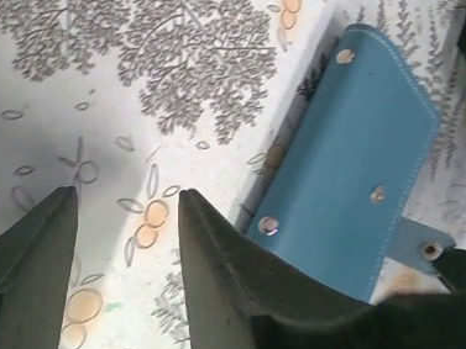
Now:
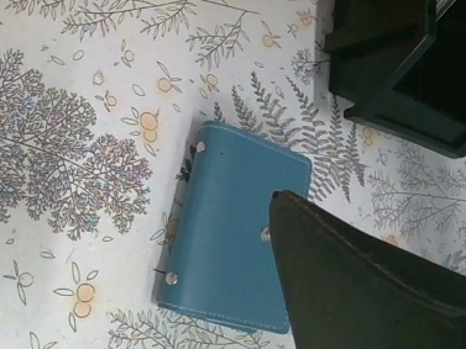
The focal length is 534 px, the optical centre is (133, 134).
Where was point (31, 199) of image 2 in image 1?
[128, 50]
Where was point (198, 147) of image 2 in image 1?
[339, 57]
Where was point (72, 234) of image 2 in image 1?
[163, 124]
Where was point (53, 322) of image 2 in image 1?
[106, 246]
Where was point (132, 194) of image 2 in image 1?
[247, 92]
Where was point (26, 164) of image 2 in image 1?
out of view
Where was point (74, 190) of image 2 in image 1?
[184, 59]
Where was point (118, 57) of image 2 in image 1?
out of view
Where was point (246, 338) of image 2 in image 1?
hidden
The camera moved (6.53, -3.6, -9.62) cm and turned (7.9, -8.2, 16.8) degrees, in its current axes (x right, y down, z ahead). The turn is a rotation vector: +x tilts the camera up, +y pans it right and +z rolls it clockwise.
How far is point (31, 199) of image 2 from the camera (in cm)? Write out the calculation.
Match in image 1: (128, 50)
Lens distortion: small
Without the rotation = (128, 50) rotated by (-7.9, 8.2, -16.8) degrees = (190, 117)
Disparity in x = 190 - 31 = 159 px
Pixels from centre = 190 - 133 = 57 px
Depth = (focal length * move right - pixels from centre * move ahead) / disparity = (534 * 6.53 - 57 * (-9.62)) / 159 = (3487.02 - (-548.34)) / 159 = 4035.36 / 159 = 25.4 cm
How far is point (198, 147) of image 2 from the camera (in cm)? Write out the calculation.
Match in image 1: (339, 57)
Lens distortion: small
Without the rotation = (339, 57) rotated by (-7.9, 8.2, -16.8) degrees = (404, 58)
Disparity in x = 404 - 198 = 206 px
Pixels from centre = 404 - 133 = 271 px
Depth = (focal length * move right - pixels from centre * move ahead) / disparity = (534 * 6.53 - 271 * (-9.62)) / 206 = (3487.02 - (-2607.02)) / 206 = 6094.04 / 206 = 29.6 cm
